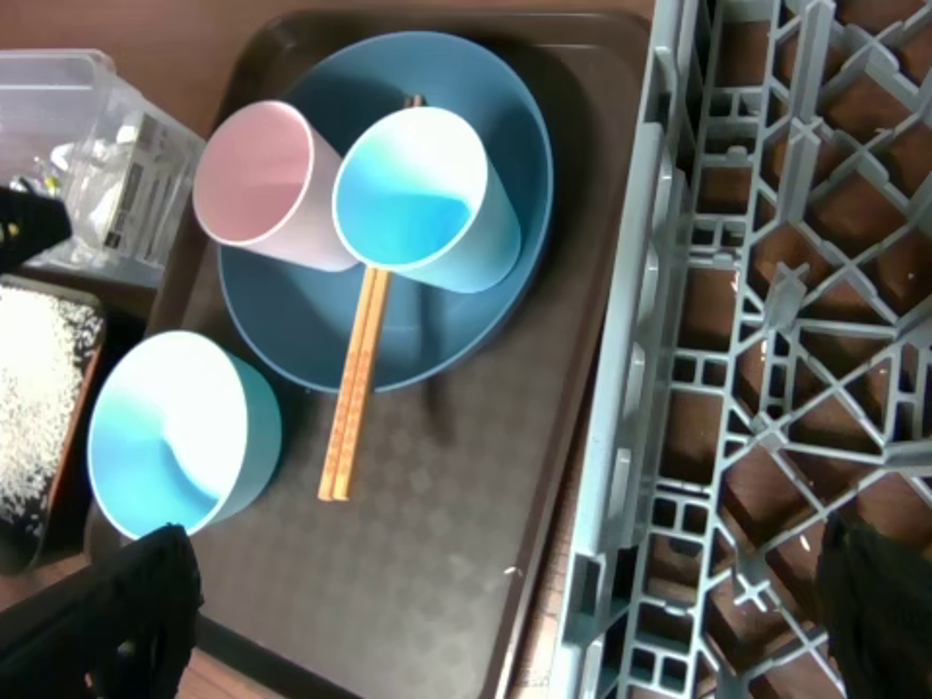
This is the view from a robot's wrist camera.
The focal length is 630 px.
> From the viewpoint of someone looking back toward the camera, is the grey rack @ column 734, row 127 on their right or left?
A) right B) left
B
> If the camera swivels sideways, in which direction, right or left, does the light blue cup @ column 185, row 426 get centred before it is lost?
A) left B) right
A
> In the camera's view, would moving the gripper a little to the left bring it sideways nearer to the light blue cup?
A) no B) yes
B
